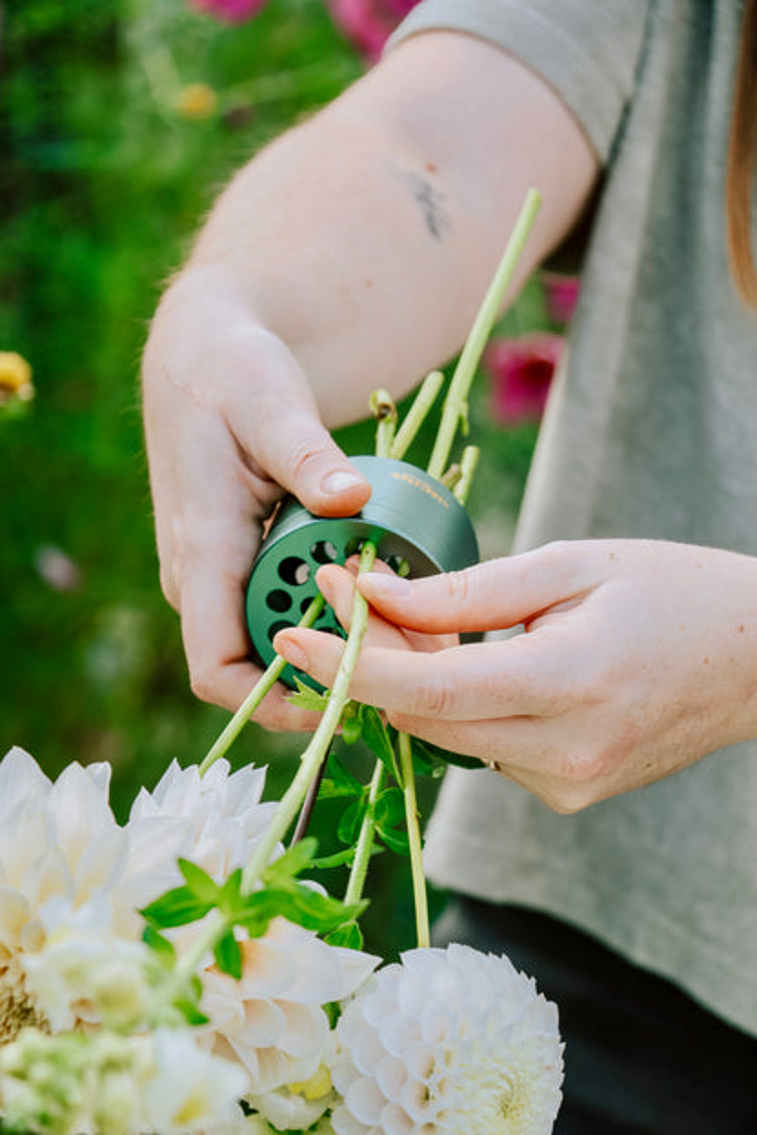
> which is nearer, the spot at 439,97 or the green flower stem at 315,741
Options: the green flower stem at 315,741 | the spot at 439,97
the green flower stem at 315,741
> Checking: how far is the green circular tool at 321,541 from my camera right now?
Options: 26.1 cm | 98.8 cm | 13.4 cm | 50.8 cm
50.8 cm
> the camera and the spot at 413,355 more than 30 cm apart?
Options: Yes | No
Yes
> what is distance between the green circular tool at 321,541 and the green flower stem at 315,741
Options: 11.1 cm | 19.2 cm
11.1 cm
